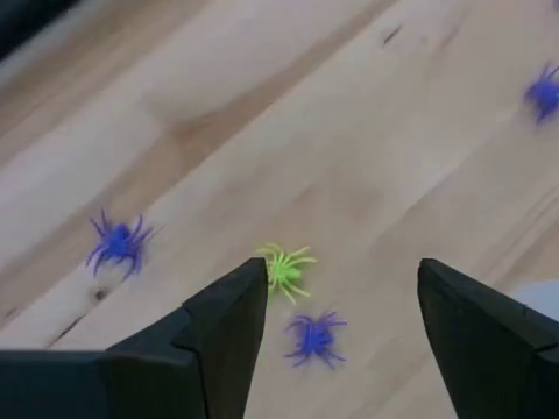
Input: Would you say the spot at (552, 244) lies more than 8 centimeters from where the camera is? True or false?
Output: true
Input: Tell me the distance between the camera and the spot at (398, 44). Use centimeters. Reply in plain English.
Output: Around 19.3 centimeters.
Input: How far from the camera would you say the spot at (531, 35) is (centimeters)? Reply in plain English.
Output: The camera is 19.6 centimeters from the spot at (531, 35).
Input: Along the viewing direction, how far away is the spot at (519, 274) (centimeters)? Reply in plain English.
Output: About 19.6 centimeters.
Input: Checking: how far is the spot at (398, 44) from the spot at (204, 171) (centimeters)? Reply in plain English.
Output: ~12.0 centimeters
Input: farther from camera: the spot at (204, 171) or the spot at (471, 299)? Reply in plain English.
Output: Looks like the spot at (204, 171).
